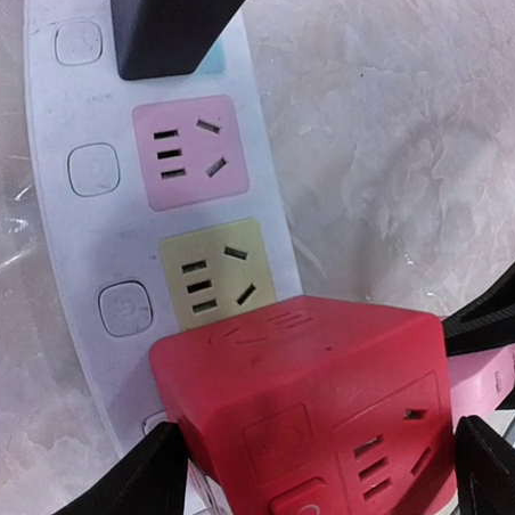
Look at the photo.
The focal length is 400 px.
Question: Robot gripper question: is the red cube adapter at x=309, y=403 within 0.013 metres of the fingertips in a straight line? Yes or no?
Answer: no

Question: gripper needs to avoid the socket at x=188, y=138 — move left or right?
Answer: right

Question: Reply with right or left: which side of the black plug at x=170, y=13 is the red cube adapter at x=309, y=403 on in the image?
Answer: right

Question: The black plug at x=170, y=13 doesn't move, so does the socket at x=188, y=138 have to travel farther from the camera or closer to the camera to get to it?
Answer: closer

